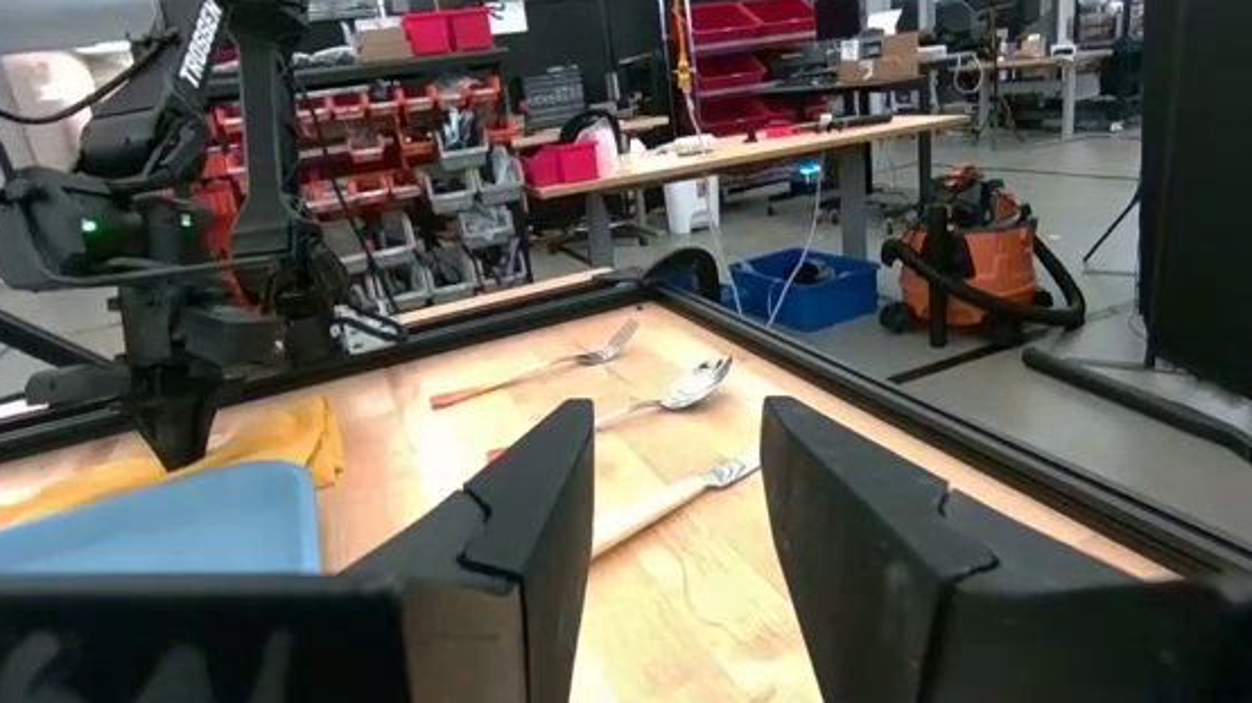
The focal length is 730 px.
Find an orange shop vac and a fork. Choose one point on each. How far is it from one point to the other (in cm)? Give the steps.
Orange shop vac: at (966, 249), depth ≈ 241.6 cm
Fork: at (597, 356), depth ≈ 68.7 cm
Gap in the image plane ≈ 122.6 cm
Depth gap = 241.6 - 68.7 = 172.9 cm
Total distance = √(gap in the image plane² + depth gap²) = √(122.6² + 172.9²) = 212.0 cm
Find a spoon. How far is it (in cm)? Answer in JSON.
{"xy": [699, 383], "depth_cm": 57.8}
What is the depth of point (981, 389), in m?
2.18
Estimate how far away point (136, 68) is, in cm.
56.0
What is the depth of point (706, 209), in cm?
389.7
